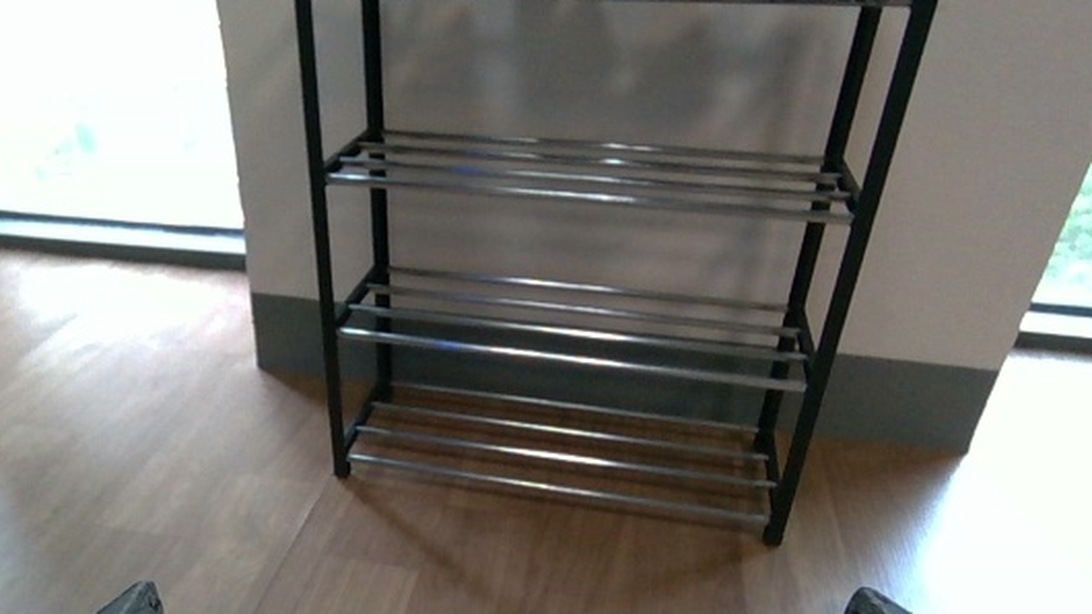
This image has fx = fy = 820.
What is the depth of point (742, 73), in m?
0.85
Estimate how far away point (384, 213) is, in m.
1.04
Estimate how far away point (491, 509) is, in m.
0.94
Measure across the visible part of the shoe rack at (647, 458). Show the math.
Actual span ≈ 52.6 cm
Edge pixels: (314, 233), (870, 233)
Span in pixels = 870 - 314 = 556 px
